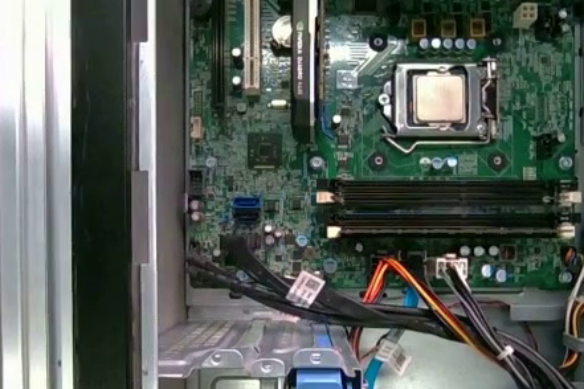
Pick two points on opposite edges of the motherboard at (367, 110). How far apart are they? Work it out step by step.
Actual size ~ 24.4 cm
Endpoints: (190, 110), (576, 110)
Size in pixels = 576 - 190 = 386 px
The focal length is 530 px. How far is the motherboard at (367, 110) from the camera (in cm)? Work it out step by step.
Distance from the camera = focal length * actual size / size in pixels = 530 * 24.4 / 386 = 33.5 cm
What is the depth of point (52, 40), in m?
0.35
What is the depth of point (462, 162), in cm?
32.8
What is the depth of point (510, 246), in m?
0.32
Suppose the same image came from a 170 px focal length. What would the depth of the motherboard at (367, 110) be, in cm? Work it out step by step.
Distance from the camera = focal length * actual size / size in pixels = 170 * 24.4 / 386 = 10.7 cm
